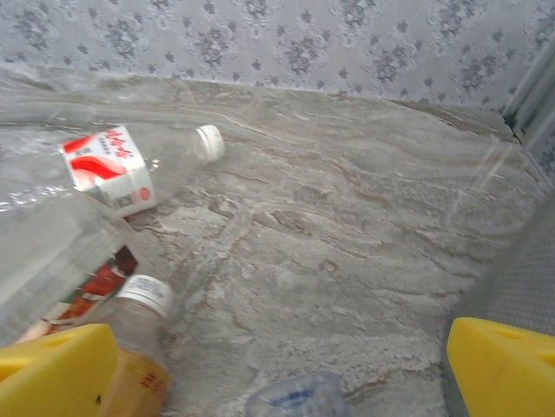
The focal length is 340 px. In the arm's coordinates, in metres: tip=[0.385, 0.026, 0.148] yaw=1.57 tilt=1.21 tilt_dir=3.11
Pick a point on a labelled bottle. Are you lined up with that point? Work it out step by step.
Labelled bottle: at (132, 165)
Where the gripper would land, going straight down: below the picture
Gap right in the picture ≈ -0.102 m
Gap up in the picture ≈ 0.156 m
Picture right, in the arm's axes = (cos(yaw), sin(yaw)) = (cos(1.57), sin(1.57)) = (0.001, 1.000)
Picture up, in the arm's axes = (-sin(yaw), cos(yaw)) = (-1.000, 0.001)
Move = gap right · picture right + gap up · picture up = -0.102 · (0.001, 1.000) + 0.156 · (-1.000, 0.001) = (-0.156, -0.102) m
Goal = tip + move = (0.385, 0.026) + (-0.156, -0.102) = (0.229, -0.076) m
Length of the move = √((-0.156)² + (-0.102)²) = 0.186 m
Lined up (within 0.02 m)? 0.186 ≥ 0.02, so no
